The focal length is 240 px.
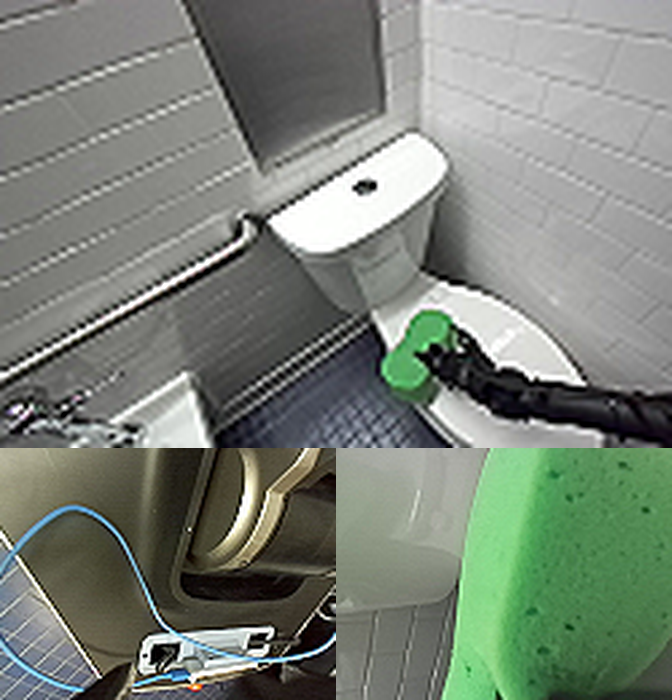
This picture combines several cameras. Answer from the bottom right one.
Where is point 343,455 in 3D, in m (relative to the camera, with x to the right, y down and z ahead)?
(-0.149, -0.110, 0.212)

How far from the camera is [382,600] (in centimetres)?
29.5

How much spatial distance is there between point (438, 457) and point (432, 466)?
1.1cm

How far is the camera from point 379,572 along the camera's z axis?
269 millimetres

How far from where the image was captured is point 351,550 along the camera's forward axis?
0.787 feet

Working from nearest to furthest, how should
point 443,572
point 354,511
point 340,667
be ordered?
point 354,511 → point 443,572 → point 340,667

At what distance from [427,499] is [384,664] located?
0.418m

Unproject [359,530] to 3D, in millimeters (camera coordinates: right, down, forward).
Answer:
(-148, -45, 239)

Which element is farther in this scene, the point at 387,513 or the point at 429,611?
the point at 429,611

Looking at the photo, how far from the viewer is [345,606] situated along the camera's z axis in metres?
0.268

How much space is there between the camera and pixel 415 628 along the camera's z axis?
0.536 meters

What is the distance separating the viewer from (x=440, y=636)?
0.589 meters

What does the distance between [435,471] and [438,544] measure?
0.082m

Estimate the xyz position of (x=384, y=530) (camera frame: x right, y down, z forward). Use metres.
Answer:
(-0.128, -0.047, 0.253)

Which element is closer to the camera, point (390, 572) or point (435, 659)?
point (390, 572)

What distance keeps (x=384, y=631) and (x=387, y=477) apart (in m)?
0.360

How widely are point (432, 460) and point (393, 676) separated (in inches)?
19.25

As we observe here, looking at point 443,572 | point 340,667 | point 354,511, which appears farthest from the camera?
point 340,667

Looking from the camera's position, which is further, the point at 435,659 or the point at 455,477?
the point at 435,659

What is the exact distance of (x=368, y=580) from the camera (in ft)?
0.875

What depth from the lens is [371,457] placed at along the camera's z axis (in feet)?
0.744

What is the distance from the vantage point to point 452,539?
29.9 cm

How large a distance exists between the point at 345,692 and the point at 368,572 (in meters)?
0.380
